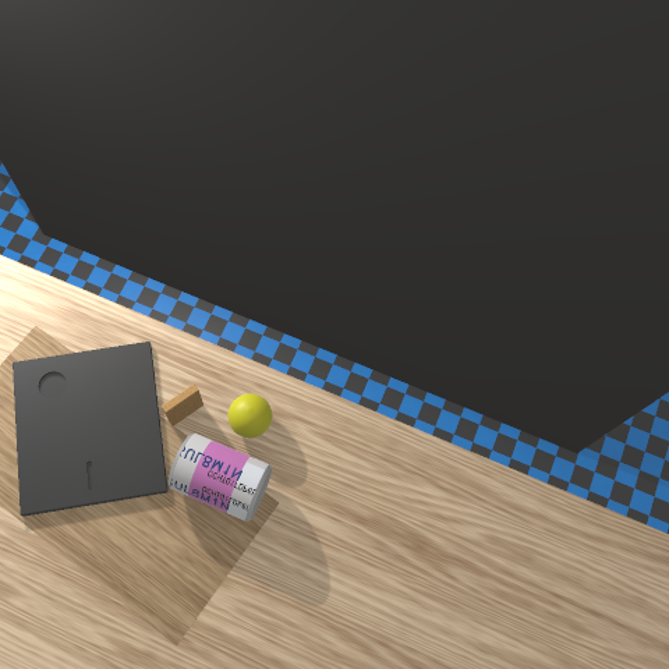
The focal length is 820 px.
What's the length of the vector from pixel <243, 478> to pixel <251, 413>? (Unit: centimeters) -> 9 cm
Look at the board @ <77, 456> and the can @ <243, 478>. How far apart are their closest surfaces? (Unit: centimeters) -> 1 cm
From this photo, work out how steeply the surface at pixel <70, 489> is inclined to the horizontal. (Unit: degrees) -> 0 deg
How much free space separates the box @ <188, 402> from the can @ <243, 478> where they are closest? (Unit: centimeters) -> 3 cm
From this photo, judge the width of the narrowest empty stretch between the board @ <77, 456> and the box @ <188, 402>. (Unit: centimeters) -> 1 cm
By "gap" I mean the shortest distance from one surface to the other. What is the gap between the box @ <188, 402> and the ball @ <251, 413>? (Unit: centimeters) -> 4 cm
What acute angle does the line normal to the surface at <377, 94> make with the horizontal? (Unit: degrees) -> 0 deg
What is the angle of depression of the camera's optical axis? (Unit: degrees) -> 69 deg
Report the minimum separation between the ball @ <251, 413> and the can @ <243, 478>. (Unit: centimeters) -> 2 cm
